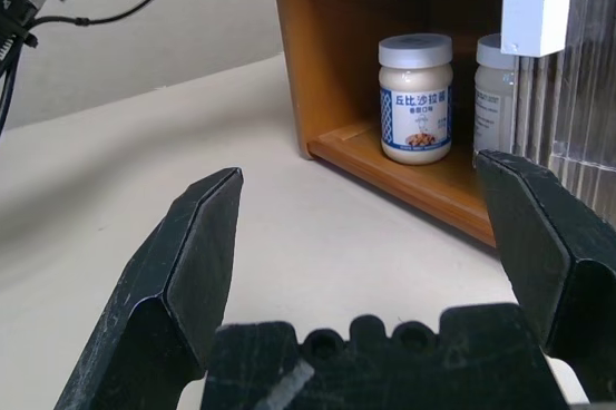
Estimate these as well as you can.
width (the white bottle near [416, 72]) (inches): 2.0
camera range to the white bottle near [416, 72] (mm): 313
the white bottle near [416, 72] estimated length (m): 0.098
